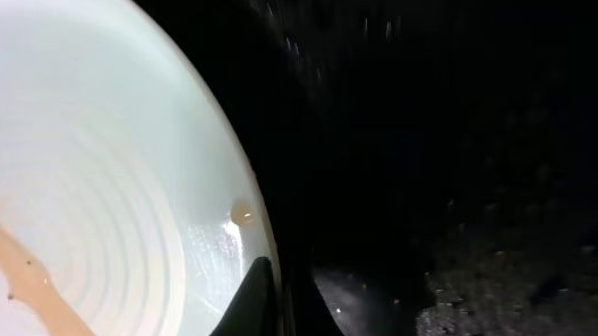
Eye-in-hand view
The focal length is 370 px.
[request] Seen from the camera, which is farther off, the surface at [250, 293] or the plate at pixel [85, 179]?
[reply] plate at pixel [85, 179]
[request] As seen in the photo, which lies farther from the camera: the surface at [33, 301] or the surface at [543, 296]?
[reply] surface at [33, 301]
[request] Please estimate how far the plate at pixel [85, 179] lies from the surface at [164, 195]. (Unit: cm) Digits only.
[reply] 2.9
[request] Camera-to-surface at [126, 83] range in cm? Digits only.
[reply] 10.3
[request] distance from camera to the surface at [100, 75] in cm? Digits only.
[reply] 10.4
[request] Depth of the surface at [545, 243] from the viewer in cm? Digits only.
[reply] 9.0
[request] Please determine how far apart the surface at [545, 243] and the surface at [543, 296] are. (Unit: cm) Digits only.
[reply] 1.3
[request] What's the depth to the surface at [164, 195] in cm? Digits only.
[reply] 10.7
